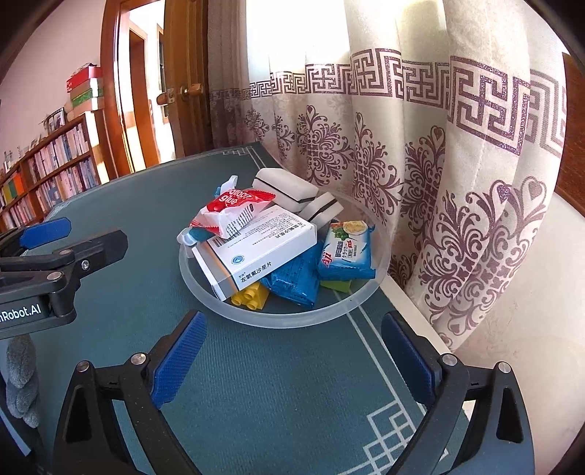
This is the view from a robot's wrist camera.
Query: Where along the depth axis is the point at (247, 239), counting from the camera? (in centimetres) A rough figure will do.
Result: The depth is 20 cm.
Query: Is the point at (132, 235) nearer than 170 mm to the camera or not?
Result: no
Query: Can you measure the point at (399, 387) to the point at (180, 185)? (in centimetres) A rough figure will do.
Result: Approximately 50 cm.
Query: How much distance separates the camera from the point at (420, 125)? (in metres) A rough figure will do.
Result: I'd estimate 0.18 m.
